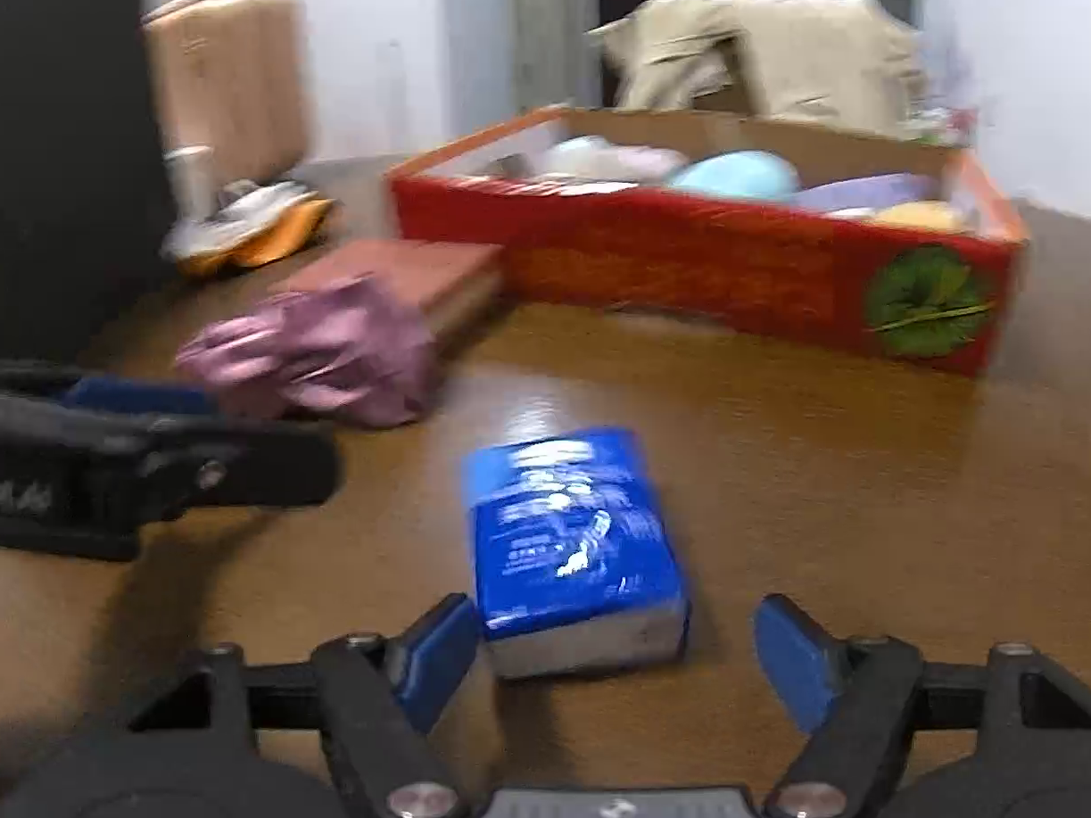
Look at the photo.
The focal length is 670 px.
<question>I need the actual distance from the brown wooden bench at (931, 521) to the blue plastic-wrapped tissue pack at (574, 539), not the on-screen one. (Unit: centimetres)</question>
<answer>Between the brown wooden bench at (931, 521) and the blue plastic-wrapped tissue pack at (574, 539), the distance is 12.9 cm.</answer>
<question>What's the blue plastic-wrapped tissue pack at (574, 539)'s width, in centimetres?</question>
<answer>Edge to edge, the blue plastic-wrapped tissue pack at (574, 539) spans 5.3 cm.</answer>
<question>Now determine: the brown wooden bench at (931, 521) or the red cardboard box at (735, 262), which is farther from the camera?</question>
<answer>Of the pair the brown wooden bench at (931, 521) and the red cardboard box at (735, 262), the one farther out is the red cardboard box.</answer>
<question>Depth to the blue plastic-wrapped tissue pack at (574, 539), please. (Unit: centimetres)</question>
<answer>The distance from the camera to the blue plastic-wrapped tissue pack at (574, 539) is 17.1 cm.</answer>
